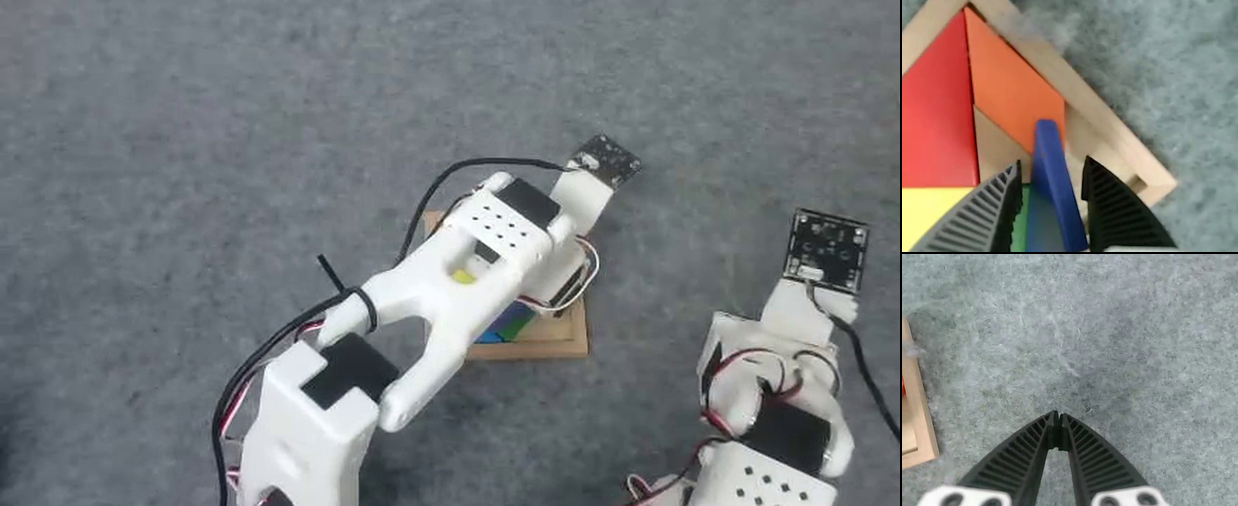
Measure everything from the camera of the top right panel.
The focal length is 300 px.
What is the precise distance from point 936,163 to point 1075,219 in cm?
5.5

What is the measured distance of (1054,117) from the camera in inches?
4.13

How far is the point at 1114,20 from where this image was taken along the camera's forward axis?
9.0 centimetres

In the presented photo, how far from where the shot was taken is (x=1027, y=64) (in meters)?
0.098

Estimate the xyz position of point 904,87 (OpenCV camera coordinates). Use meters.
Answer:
(-0.054, -0.013, 0.095)

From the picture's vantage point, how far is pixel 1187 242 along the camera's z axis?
13.2 centimetres

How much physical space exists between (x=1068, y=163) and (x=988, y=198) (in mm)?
35

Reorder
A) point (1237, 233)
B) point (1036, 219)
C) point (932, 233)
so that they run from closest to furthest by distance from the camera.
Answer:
point (932, 233)
point (1036, 219)
point (1237, 233)

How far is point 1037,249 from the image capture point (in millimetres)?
108

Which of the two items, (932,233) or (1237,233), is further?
(1237,233)

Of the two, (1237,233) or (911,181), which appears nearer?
(911,181)

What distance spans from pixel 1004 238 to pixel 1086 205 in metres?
0.041

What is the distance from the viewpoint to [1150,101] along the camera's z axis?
102 millimetres

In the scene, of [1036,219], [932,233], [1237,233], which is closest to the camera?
[932,233]

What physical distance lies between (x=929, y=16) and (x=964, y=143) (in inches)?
1.68

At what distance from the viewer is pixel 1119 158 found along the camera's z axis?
4.51 inches

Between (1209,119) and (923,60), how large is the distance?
9.7 centimetres

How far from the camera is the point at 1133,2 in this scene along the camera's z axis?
0.290 feet

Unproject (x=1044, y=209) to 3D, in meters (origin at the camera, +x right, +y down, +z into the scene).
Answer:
(-0.008, 0.027, 0.098)

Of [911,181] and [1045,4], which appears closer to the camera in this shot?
[1045,4]

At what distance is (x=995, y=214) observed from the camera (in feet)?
0.292

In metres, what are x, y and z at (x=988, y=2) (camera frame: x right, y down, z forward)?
(-0.024, -0.036, 0.086)
